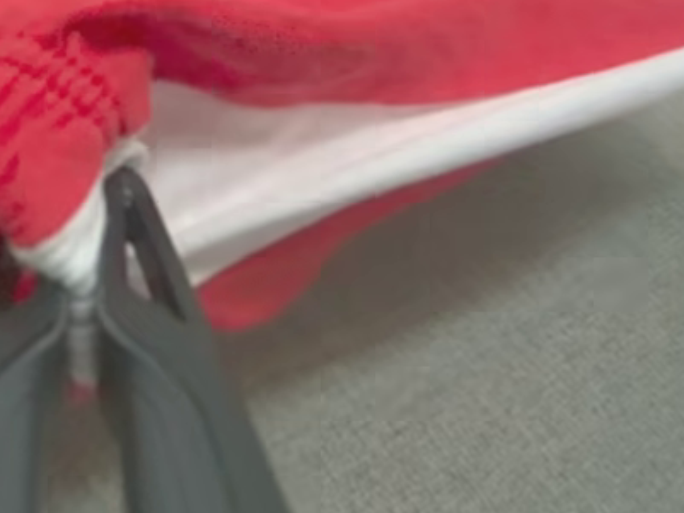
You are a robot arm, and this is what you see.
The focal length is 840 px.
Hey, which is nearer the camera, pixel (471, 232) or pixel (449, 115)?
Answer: pixel (449, 115)
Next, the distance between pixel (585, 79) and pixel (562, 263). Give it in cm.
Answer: 8.8
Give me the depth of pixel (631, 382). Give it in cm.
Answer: 25.7
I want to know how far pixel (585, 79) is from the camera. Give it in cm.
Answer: 20.1
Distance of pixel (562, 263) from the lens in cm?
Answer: 27.8
